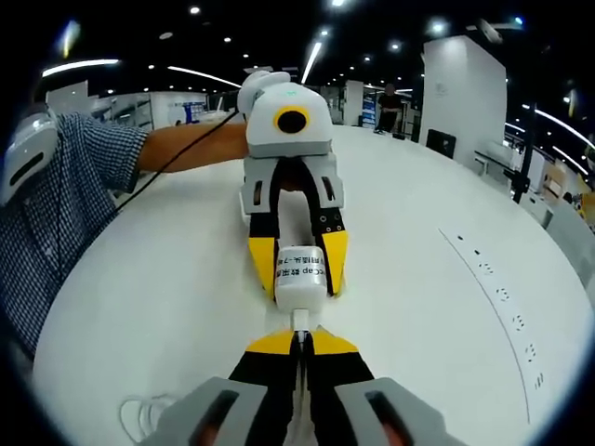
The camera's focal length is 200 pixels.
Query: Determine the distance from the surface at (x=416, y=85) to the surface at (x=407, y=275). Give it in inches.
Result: about 157.0 in
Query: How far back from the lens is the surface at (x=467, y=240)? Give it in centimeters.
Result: about 21.5 cm
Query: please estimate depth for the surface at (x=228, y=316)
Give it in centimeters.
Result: about 13.8 cm
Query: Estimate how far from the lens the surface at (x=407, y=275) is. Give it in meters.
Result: about 0.171 m
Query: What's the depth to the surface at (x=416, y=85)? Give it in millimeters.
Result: about 2293 mm
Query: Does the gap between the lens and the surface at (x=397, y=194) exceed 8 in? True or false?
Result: true
